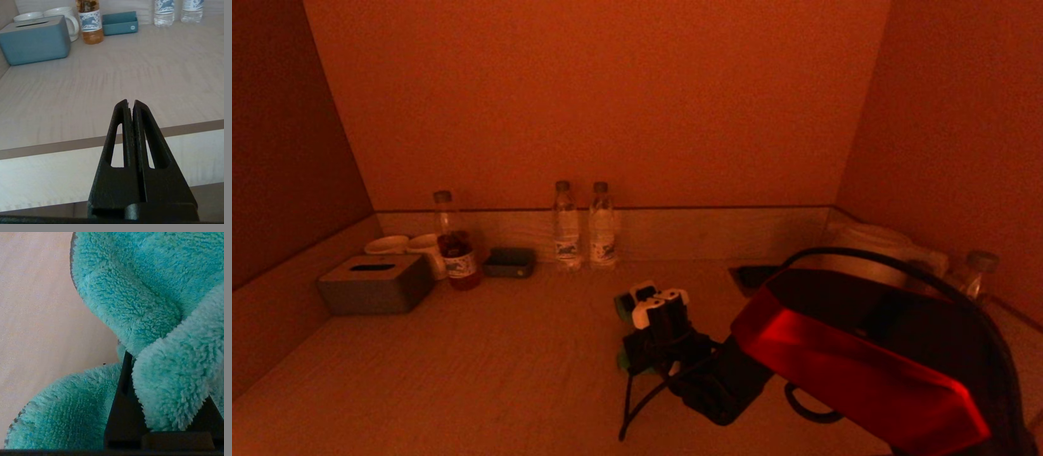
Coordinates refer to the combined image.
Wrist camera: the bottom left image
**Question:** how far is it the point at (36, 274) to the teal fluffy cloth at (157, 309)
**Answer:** roughly 10.2 cm

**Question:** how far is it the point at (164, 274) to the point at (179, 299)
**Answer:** roughly 1.4 cm

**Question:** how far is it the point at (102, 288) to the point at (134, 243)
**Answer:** roughly 2.8 cm

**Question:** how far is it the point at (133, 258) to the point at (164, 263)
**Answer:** roughly 1.5 cm

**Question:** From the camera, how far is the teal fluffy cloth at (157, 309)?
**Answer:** roughly 9.3 cm

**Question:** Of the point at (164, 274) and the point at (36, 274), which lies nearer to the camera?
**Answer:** the point at (164, 274)

